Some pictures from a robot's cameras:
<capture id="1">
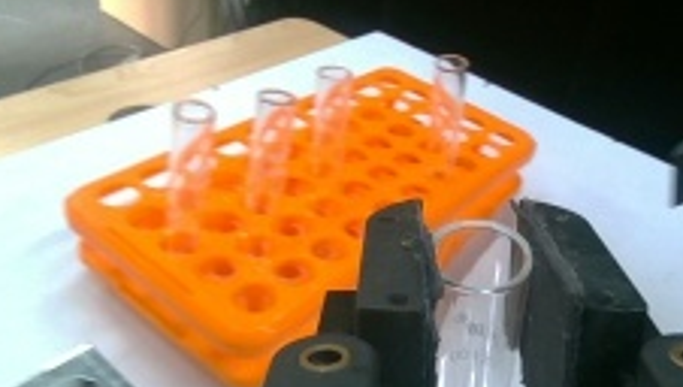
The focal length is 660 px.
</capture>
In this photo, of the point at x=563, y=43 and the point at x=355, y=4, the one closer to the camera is the point at x=563, y=43.
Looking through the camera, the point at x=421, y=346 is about 0.078 m away.
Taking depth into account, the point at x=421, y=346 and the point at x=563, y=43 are 1.171 m apart.
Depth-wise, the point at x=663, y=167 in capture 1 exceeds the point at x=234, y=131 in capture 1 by 0.120 m.
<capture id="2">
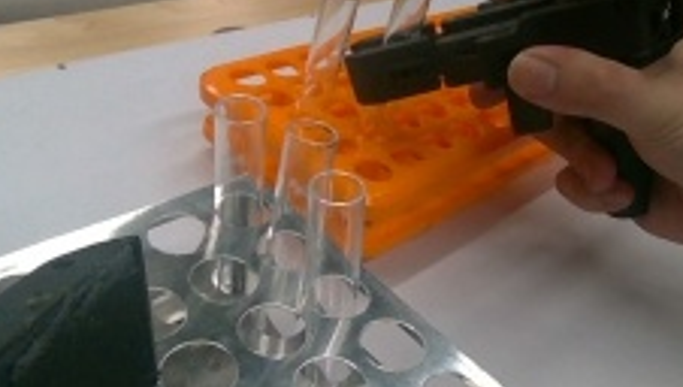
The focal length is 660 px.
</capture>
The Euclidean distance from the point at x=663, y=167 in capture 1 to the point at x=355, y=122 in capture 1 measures 0.259 m.
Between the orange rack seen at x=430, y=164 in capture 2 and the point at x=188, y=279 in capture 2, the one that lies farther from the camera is the orange rack seen at x=430, y=164 in capture 2.
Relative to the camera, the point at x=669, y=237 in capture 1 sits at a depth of 0.412 m.
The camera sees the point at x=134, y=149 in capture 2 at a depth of 0.360 m.
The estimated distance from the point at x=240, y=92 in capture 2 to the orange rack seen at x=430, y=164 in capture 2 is 0.098 m.
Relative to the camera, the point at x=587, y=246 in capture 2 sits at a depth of 0.351 m.
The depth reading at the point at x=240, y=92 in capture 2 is 0.326 m.
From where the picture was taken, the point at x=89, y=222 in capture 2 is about 0.310 m away.
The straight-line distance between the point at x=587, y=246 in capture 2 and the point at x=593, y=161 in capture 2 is 0.083 m.
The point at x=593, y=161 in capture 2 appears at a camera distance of 0.285 m.
